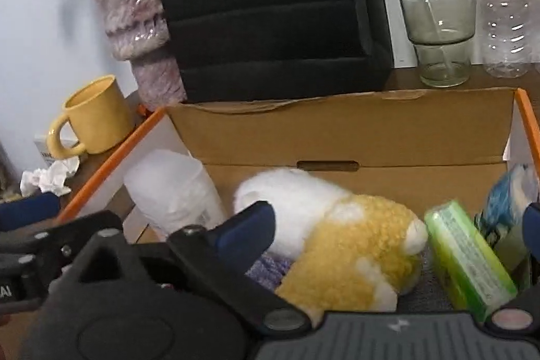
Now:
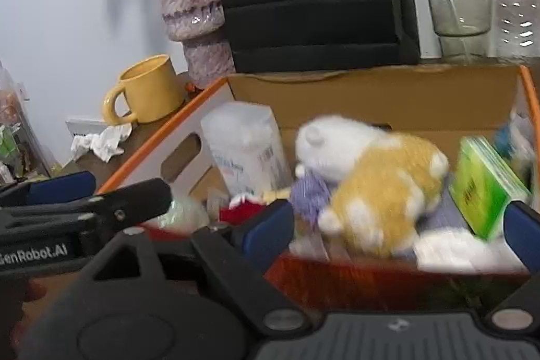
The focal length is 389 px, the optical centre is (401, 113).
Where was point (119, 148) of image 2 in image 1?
[65, 187]
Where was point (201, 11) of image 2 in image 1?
[144, 25]
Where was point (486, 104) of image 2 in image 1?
[473, 134]
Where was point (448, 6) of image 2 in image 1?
[425, 9]
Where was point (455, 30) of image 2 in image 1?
[433, 35]
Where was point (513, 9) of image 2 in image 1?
[501, 10]
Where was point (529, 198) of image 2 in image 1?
hidden
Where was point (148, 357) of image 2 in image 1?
on the gripper
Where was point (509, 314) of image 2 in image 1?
on the gripper
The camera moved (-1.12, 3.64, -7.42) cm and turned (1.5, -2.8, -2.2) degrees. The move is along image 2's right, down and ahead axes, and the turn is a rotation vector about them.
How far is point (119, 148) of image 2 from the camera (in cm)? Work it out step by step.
Match in image 1: (65, 187)
Lens distortion: too large to triangulate
Depth: about 43.9 cm
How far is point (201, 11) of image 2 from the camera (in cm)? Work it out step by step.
Match in image 1: (144, 25)
Lens distortion: too large to triangulate
Depth: about 51.2 cm
